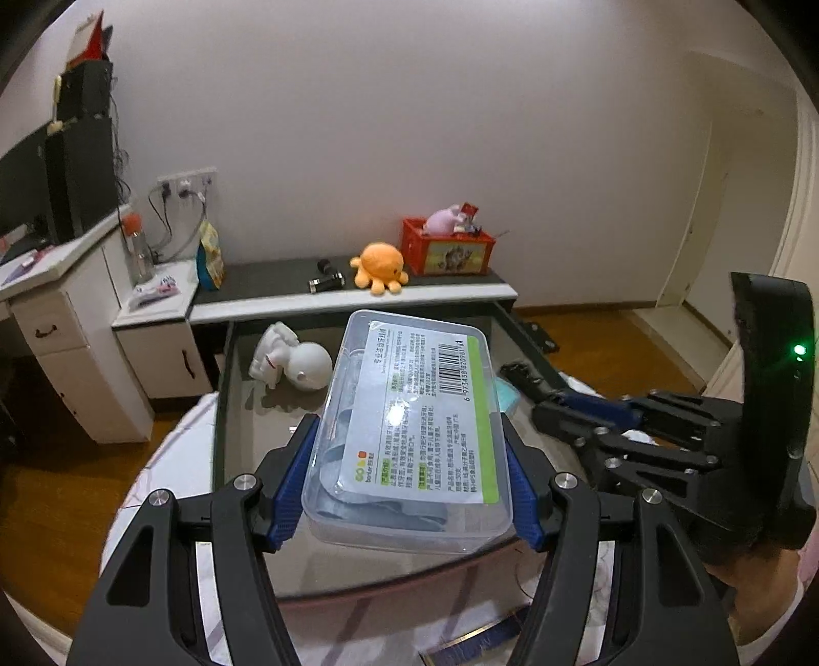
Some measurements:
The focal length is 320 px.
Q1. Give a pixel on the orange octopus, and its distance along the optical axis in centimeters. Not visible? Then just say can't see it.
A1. 380,266, 101.9 cm

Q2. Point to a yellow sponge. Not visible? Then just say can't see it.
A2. can't see it

